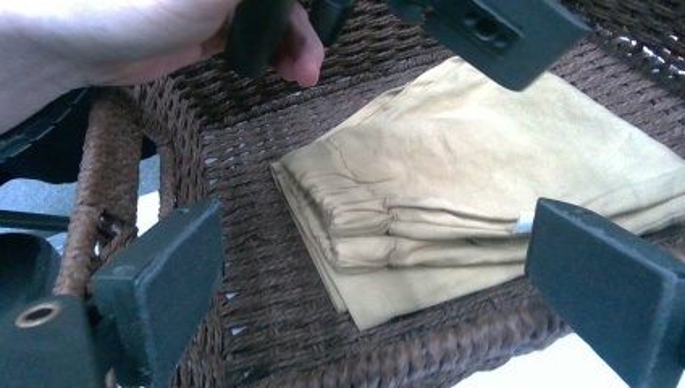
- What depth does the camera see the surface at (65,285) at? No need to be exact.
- 11 centimetres
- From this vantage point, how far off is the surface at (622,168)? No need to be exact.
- 21 centimetres
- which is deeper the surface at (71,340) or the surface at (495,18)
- The surface at (495,18)
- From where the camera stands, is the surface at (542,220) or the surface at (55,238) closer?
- The surface at (542,220)
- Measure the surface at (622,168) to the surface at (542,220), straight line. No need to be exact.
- 17 centimetres
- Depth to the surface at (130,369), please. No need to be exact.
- 6 centimetres
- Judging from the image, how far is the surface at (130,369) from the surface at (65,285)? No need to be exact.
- 7 centimetres
